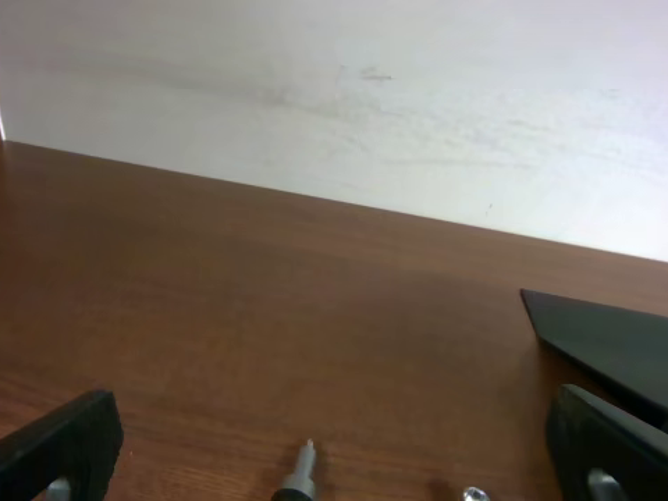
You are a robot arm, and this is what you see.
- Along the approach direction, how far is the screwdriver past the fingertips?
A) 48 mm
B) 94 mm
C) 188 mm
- B
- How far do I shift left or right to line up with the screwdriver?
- Left by 19 mm
